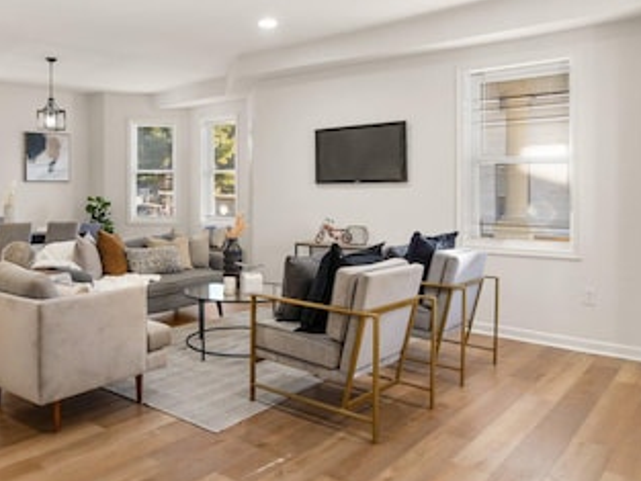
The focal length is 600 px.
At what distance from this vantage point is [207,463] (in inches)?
108

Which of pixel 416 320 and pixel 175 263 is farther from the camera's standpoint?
pixel 175 263

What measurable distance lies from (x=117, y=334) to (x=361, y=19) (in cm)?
339

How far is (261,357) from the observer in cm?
361

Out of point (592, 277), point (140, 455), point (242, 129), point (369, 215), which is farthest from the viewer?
point (242, 129)

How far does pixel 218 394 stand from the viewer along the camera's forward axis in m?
3.63

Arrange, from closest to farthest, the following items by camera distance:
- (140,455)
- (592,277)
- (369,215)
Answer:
(140,455) < (592,277) < (369,215)

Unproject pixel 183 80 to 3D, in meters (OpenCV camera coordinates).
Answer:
(-1.81, -2.09, 7.58)

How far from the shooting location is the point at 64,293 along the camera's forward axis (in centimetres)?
318

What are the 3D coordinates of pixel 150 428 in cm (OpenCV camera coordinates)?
(-90, 98, 309)

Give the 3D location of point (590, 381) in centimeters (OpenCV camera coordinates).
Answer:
(170, 90, 427)

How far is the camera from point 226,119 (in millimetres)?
8148

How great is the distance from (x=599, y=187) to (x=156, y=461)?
382 centimetres

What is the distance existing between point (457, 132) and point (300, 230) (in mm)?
1931

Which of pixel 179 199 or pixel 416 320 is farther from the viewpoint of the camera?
pixel 179 199

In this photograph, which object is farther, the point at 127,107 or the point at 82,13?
the point at 127,107

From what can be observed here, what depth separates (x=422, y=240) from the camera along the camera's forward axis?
4223mm

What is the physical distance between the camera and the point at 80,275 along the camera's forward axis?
4.54 metres

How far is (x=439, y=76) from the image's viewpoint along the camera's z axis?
547cm

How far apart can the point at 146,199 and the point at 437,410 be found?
6.05 m

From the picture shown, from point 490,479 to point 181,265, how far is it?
11.8 feet

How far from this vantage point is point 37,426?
303cm

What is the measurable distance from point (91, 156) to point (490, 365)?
245 inches
